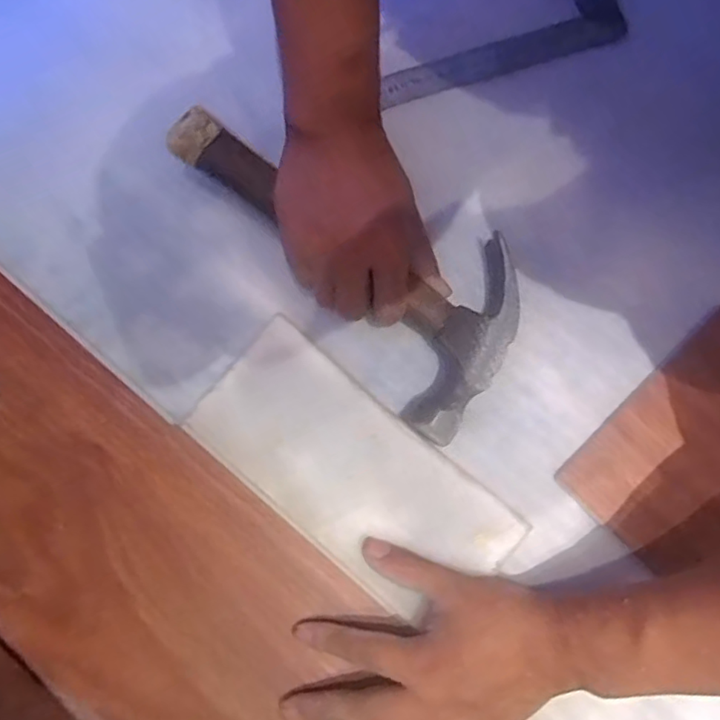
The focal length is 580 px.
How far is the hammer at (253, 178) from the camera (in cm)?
42.1
